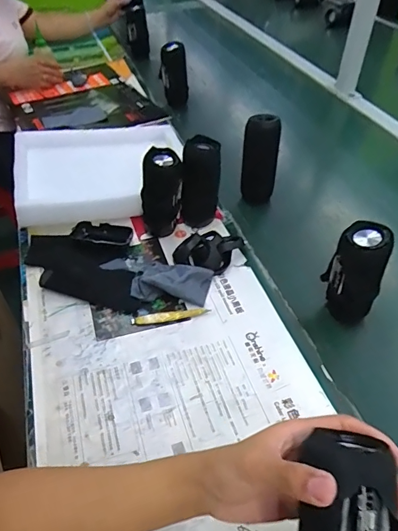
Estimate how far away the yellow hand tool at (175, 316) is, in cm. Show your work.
Edges: (131, 322), (207, 312)
True span across the view: about 11.6 cm
Span in the image = sqrt((207 - 131)^2 + (322 - 312)^2) = 77 px
Focal length: about 410 px
Distance = focal length * true span / span in the image = 410 * 11.6 / 77 = 61.8 cm
